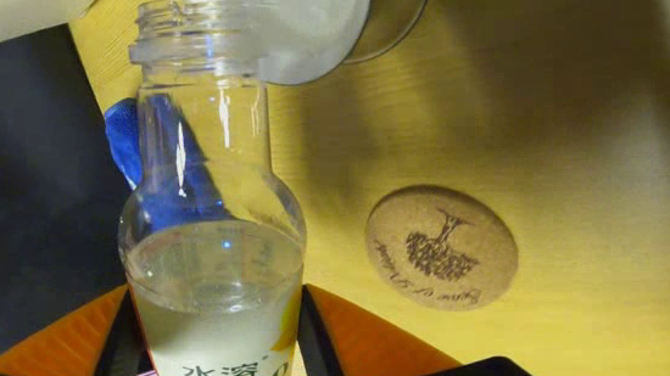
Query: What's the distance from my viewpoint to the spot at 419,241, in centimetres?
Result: 21.7 cm
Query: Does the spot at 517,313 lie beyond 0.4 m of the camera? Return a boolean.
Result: false
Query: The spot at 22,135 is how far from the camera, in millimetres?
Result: 338 mm
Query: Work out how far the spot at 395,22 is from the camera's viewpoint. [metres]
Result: 0.146 m
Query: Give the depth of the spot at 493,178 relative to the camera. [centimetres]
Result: 17.1 cm
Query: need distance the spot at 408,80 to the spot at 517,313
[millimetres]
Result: 167 mm
